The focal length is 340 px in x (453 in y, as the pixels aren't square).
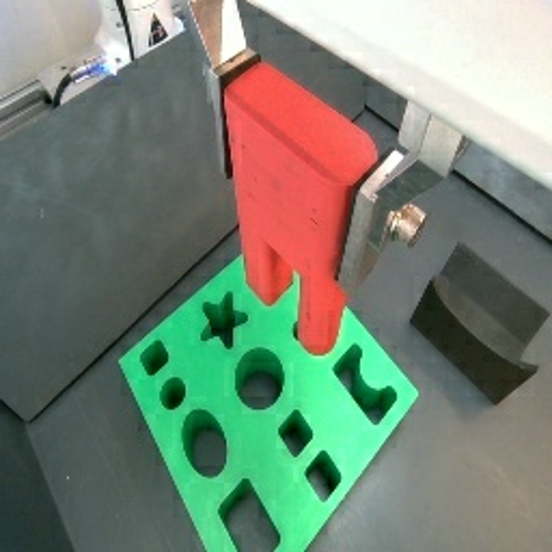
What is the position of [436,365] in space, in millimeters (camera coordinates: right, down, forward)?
(205, 80, 413)

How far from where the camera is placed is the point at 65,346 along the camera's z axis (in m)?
0.40

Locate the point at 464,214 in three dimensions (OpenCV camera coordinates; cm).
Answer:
(30.4, -7.5, 52.2)

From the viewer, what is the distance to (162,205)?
445 millimetres

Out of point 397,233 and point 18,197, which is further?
point 18,197

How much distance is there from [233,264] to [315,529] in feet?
0.77

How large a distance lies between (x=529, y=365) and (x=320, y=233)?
0.33 metres

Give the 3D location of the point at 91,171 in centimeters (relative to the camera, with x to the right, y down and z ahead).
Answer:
(-20.8, -9.4, 39.2)

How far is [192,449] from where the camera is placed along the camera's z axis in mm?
366

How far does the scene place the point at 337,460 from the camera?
32.1 cm

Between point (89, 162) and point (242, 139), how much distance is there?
1.063ft

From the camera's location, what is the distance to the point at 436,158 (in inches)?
3.65

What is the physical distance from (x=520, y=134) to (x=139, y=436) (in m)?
0.41

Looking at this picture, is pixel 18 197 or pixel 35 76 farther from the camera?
pixel 35 76

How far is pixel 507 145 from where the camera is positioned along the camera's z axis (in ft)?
0.21

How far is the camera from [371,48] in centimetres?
7.4

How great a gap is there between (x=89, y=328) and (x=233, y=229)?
22.1 cm

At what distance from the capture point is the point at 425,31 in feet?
0.22

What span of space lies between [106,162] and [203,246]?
0.15 m

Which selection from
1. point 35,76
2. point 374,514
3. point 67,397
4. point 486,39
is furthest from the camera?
point 35,76

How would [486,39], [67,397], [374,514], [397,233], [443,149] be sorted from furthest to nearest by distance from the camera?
[67,397], [374,514], [397,233], [443,149], [486,39]

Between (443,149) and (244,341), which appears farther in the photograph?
(244,341)

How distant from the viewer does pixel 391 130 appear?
62.3 cm
